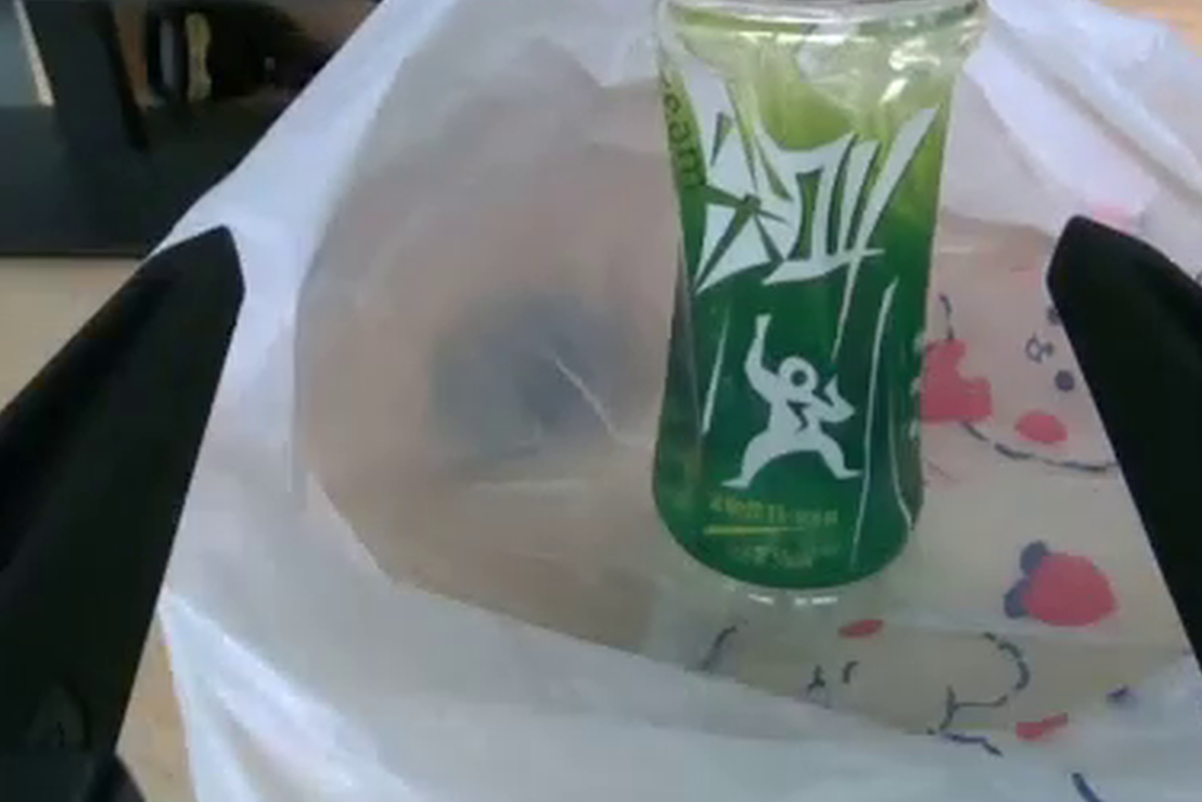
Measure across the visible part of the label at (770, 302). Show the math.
True size ≈ 5.0 cm
Endpoints: (680, 296), (925, 313)
Size in pixels = √((925 - 680)² + (313 - 296)²) = 246 px
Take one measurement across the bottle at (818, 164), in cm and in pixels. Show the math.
True size ≈ 5.0 cm
Endpoints: (672, 164), (941, 164)
Size in pixels = 941 - 672 = 269 px
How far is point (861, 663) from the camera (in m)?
0.237
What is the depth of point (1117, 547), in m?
0.258
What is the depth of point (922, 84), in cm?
17.9
